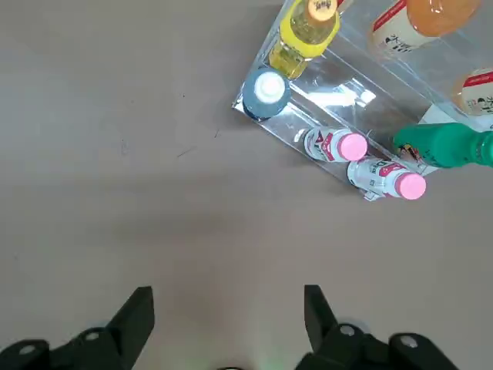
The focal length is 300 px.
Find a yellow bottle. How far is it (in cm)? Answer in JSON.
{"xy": [310, 25], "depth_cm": 30.6}
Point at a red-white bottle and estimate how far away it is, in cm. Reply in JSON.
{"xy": [379, 176], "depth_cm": 49.1}
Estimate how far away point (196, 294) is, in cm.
67.6
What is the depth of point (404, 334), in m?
0.10
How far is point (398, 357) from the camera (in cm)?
9.0
